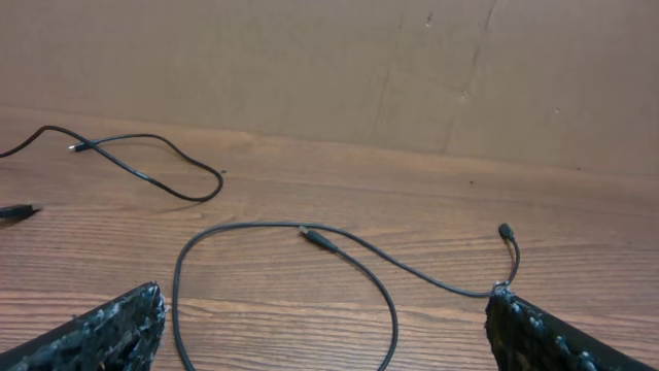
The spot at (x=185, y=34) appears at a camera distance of 52.6 cm.
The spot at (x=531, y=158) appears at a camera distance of 67.9 cm.
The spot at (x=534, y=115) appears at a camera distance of 63.4 cm.
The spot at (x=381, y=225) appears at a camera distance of 42.1 cm.
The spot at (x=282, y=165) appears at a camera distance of 51.8 cm.
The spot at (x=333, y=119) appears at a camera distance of 60.8 cm.
